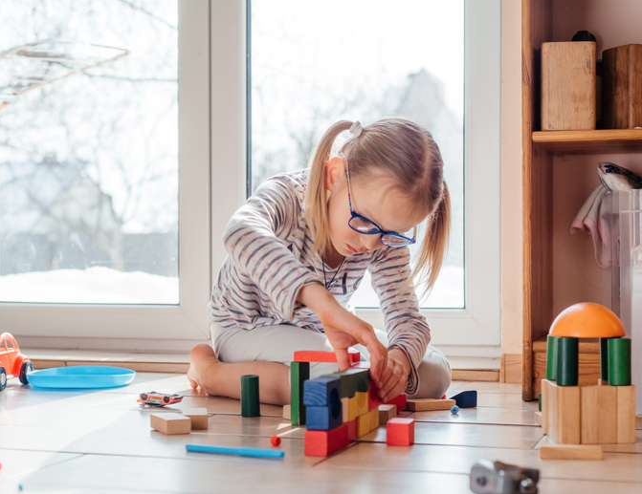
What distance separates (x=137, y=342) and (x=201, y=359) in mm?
559

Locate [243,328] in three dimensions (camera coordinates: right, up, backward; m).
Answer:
(-0.15, -0.16, -1.37)

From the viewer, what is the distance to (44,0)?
197 cm

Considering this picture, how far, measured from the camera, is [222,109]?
72.0 inches

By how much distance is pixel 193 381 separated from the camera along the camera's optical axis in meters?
1.38

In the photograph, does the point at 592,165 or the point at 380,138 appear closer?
the point at 380,138

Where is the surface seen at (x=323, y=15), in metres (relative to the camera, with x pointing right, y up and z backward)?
(0.01, 0.59, -1.80)

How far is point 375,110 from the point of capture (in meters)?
1.75

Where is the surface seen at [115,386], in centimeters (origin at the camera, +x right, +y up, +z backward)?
(-41, -28, -140)

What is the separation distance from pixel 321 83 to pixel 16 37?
2.94 feet

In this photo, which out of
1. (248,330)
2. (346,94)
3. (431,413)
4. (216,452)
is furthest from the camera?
(346,94)

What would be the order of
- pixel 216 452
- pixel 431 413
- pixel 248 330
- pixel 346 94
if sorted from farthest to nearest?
pixel 346 94 > pixel 248 330 > pixel 431 413 > pixel 216 452

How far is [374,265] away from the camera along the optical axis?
1.34 meters

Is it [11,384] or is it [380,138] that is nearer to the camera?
[380,138]

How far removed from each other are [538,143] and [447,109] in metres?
0.42

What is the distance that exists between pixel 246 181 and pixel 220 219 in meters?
0.12

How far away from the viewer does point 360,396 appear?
917 millimetres

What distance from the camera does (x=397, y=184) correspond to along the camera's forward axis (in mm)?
1081

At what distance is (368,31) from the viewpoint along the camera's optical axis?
176 cm

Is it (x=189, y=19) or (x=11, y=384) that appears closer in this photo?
(x=11, y=384)

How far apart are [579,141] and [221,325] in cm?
77

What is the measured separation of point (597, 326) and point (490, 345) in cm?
78

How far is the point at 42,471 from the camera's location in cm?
75
